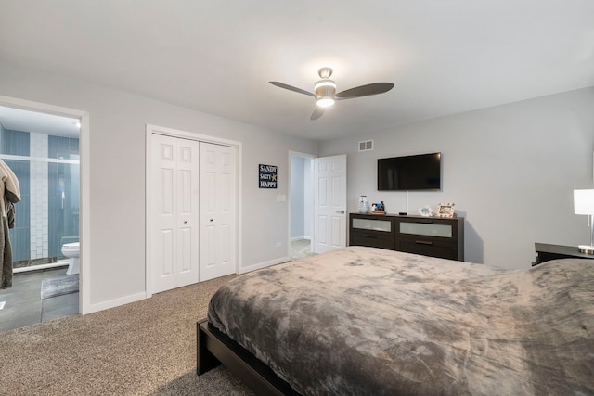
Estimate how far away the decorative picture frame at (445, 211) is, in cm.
368.8
